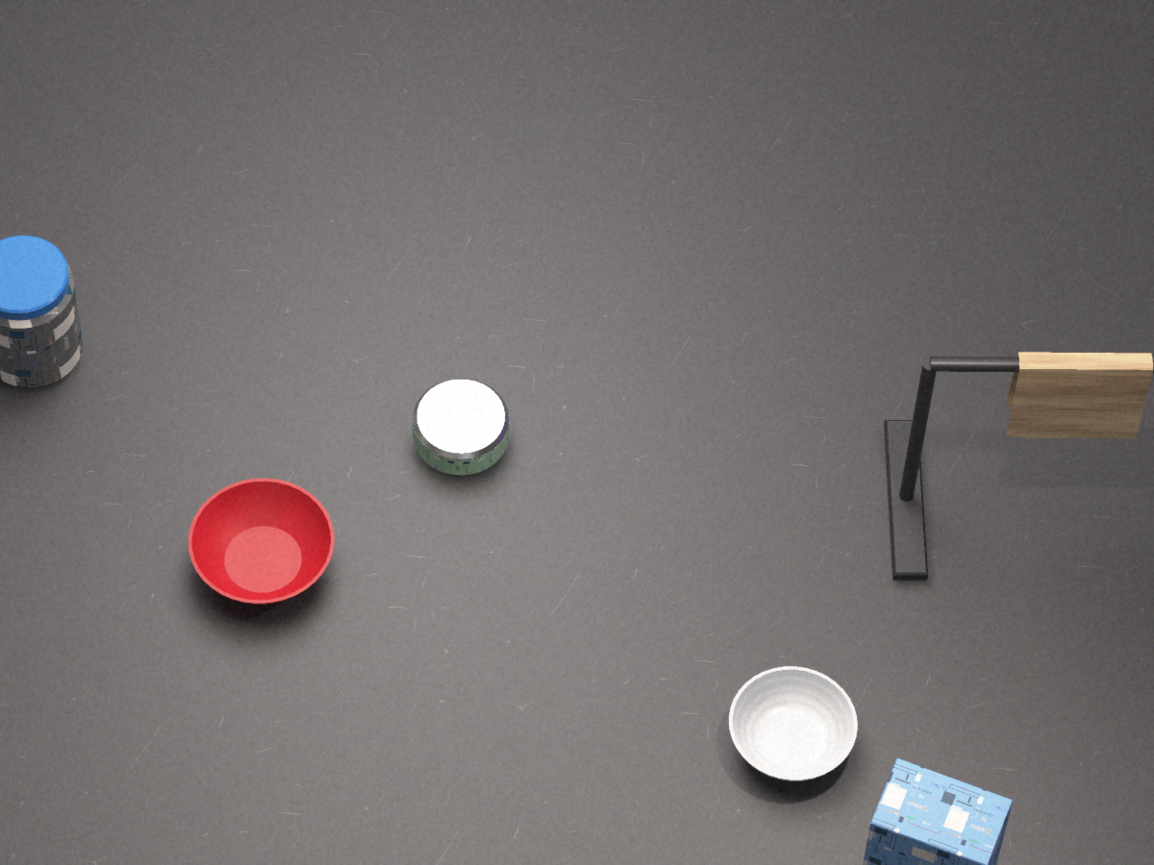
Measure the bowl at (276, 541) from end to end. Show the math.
Actual span ≈ 12.5 cm
Edge pixels: (188, 541), (334, 541)
Apparent span = 334 - 188 = 146 px
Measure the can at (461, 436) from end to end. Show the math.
Actual span ≈ 8.8 cm
Edge pixels: (461, 379), (461, 475)
Apparent span = 475 - 379 = 96 px
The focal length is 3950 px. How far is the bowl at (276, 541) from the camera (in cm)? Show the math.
Distance from the camera = focal length · actual span / apparent span = 3950 · 12.5 / 146 = 338.2 cm
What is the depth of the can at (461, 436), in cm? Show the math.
Distance from the camera = focal length · actual span / apparent span = 3950 · 8.8 / 96 = 362.1 cm
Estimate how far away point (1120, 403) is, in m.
3.32
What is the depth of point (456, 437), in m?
3.46
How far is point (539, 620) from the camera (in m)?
3.40
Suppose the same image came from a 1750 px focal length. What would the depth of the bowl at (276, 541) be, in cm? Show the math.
Distance from the camera = focal length · actual span / apparent span = 1750 · 12.5 / 146 = 149.8 cm
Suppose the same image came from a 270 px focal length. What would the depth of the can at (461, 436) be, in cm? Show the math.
Distance from the camera = focal length · actual span / apparent span = 270 · 8.8 / 96 = 24.8 cm
